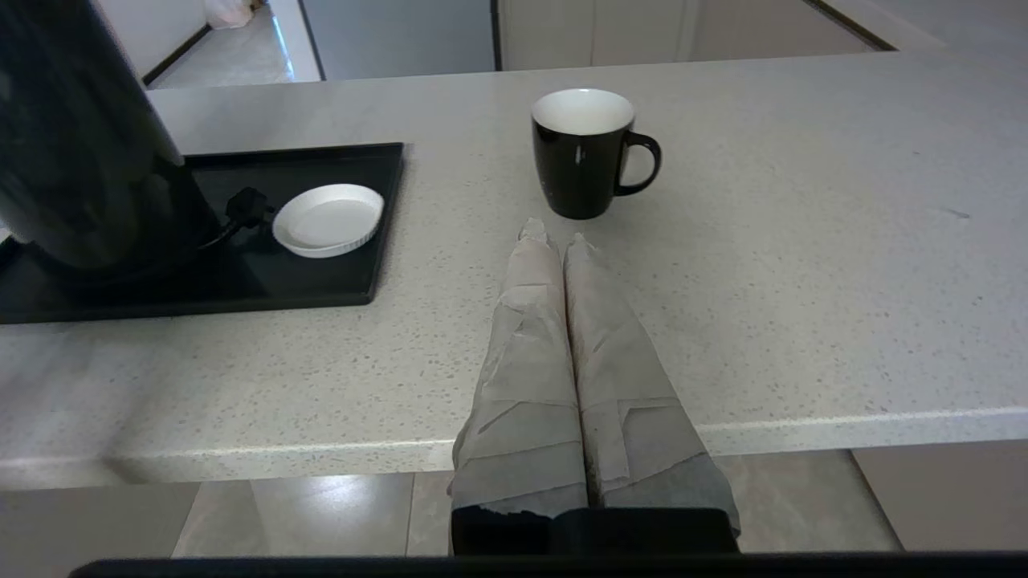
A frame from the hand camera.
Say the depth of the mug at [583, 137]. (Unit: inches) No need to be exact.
Estimated at 16 in.

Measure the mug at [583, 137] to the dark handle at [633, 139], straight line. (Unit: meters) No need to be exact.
Around 0.05 m, point to point.

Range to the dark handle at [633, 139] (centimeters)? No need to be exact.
44 cm, roughly.

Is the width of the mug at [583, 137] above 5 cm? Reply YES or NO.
YES

